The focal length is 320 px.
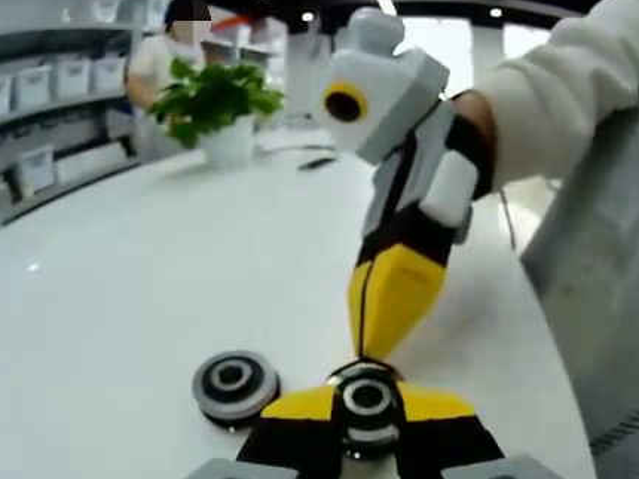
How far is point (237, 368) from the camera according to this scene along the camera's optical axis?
14.1 cm

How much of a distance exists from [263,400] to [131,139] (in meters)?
2.846

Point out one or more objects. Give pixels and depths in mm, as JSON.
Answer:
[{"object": "leafy potted plant", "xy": [214, 101], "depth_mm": 686}]

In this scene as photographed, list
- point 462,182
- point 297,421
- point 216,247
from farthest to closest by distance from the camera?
point 216,247 → point 462,182 → point 297,421

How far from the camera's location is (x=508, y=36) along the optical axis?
342.9cm

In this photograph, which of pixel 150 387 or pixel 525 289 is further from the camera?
pixel 525 289

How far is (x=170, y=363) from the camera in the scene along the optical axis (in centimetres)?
16.9

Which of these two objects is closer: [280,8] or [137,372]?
[137,372]

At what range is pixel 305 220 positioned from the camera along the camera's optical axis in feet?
1.212

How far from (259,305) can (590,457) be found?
223 millimetres

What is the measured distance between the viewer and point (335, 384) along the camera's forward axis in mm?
129

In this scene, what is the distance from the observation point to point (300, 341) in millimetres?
183

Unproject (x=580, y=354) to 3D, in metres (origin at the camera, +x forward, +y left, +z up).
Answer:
(0.164, -0.191, -0.088)

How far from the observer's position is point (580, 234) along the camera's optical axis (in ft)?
0.646

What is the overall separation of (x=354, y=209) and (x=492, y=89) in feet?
0.792

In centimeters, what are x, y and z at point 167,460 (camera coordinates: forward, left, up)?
(10.8, 7.5, -10.0)

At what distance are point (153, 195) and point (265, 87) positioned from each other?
393 millimetres

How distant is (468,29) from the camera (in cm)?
360.4
